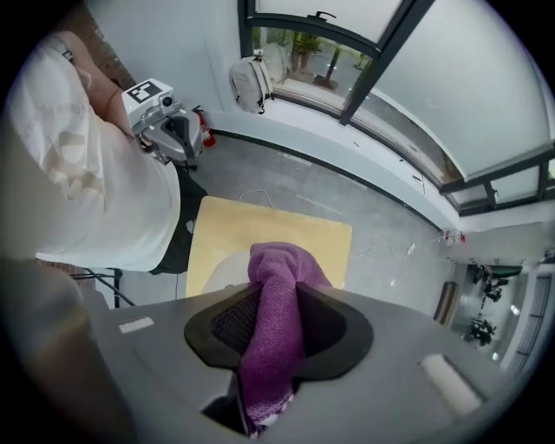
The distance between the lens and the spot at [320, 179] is 131 cm.
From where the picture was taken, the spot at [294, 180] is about 129 cm away.
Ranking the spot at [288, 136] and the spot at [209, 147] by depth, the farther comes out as the spot at [209, 147].
